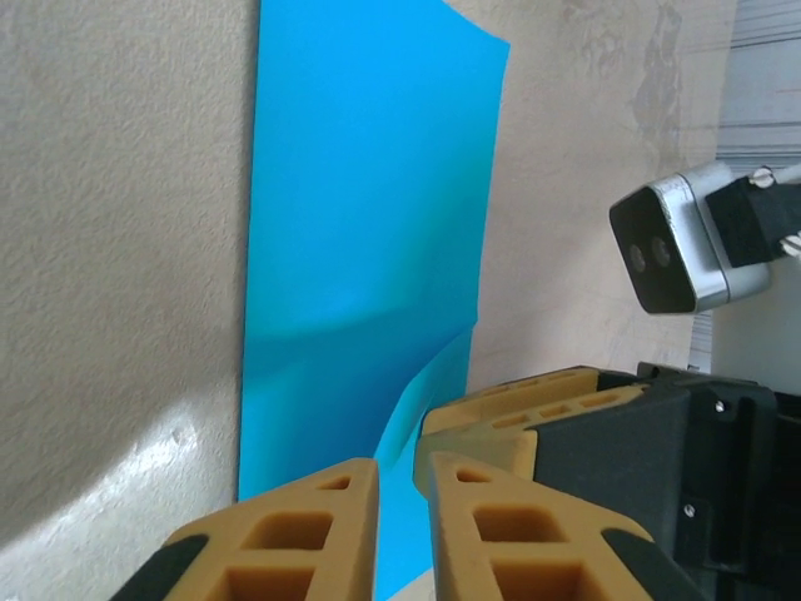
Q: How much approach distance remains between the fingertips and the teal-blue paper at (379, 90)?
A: The teal-blue paper at (379, 90) is 69 mm ahead.
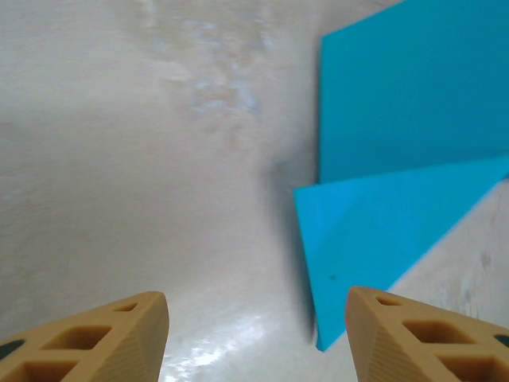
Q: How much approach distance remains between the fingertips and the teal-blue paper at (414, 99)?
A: The teal-blue paper at (414, 99) is 101 mm ahead.
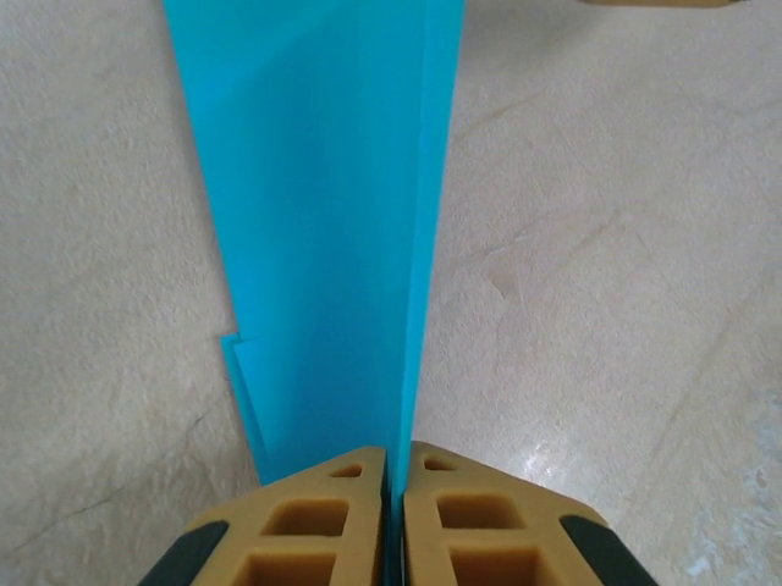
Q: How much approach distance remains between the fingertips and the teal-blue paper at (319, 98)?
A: The teal-blue paper at (319, 98) is 57 mm ahead.
